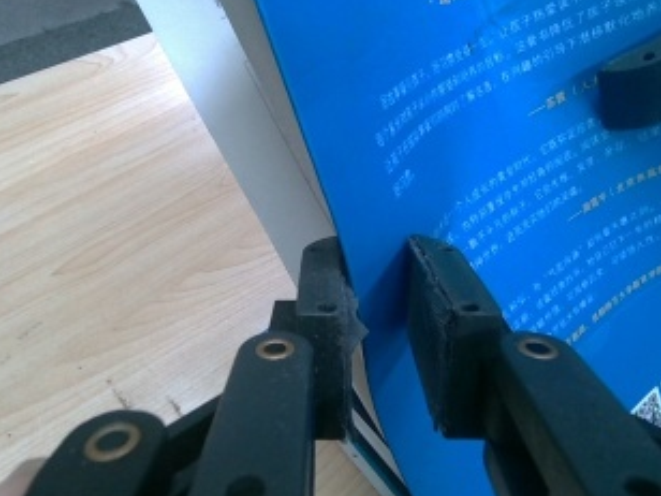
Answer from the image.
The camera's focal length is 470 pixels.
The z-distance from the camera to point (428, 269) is 9.0 cm.
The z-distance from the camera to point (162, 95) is 39.3 cm.
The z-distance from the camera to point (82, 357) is 26.7 cm.
